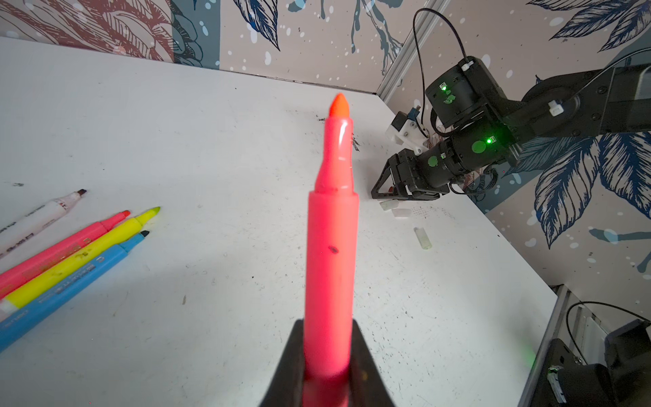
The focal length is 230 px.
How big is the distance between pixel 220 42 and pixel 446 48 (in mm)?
614

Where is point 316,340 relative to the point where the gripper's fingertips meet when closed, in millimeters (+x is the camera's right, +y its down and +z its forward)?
(-1, -14, -31)

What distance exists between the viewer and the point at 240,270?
26.1 centimetres

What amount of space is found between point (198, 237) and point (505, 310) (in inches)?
20.19

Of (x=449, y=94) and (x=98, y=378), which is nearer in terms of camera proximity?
(x=98, y=378)

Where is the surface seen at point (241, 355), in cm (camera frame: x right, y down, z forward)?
(-7.8, 13.9, 21.6)

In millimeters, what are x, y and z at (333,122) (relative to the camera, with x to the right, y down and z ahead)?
(3, -20, 64)

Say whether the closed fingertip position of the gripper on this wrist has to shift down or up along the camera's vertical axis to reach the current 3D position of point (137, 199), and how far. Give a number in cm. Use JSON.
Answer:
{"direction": "up", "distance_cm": 4.9}

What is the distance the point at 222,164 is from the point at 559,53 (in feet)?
2.352

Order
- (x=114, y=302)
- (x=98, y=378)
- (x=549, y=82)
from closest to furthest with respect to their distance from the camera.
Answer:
1. (x=98, y=378)
2. (x=114, y=302)
3. (x=549, y=82)

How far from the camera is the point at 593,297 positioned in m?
0.519

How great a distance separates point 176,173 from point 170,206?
0.050m

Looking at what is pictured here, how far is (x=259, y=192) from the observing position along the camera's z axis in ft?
1.111

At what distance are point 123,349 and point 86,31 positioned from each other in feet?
1.578

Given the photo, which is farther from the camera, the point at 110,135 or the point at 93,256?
the point at 110,135

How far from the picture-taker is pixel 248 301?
24.6 cm

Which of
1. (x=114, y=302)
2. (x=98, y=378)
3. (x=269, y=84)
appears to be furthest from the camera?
(x=269, y=84)

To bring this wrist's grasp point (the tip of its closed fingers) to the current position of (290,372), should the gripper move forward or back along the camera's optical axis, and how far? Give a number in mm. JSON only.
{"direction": "back", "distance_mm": 36}

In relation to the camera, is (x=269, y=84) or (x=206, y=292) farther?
(x=269, y=84)

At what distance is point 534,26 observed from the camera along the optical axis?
0.516m

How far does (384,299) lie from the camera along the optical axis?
12.55 inches

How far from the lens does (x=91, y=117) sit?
29.7 cm

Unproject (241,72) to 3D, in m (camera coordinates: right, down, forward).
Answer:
(-0.200, -0.285, 0.554)

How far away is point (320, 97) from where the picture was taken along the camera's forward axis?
0.608 meters

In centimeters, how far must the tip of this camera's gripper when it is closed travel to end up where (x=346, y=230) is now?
5.4

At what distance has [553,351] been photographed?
385 mm

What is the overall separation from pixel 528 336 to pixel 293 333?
520mm
